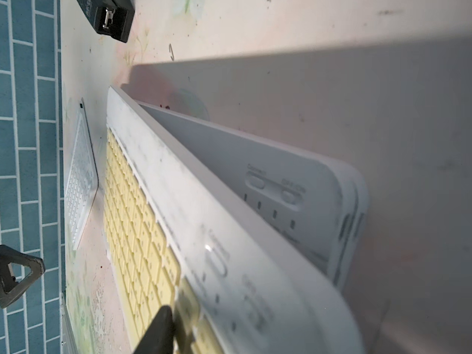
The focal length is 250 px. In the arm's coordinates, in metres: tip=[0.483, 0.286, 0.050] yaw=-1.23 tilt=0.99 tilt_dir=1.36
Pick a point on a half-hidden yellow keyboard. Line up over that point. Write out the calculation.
Half-hidden yellow keyboard: at (152, 285)
Where the gripper would land: (213, 315)
Error right in the image: about -0.031 m
Error up in the image: about 0.002 m
Image right, in the arm's axes = (cos(yaw), sin(yaw)) = (cos(-1.23), sin(-1.23)) = (0.334, -0.942)
Image up, in the arm's axes = (-sin(yaw), cos(yaw)) = (0.942, 0.334)
Move = error right * image right + error up * image up = -0.031 * (0.334, -0.942) + 0.002 * (0.942, 0.334) = (-0.008, 0.030) m
Goal = tip + move = (0.483, 0.286) + (-0.008, 0.030) = (0.475, 0.316) m
Length of the move = sqrt((-0.008)^2 + 0.030^2) = 0.031 m
Lined up already (within 0.02 m)? 0.031 >= 0.02, so no
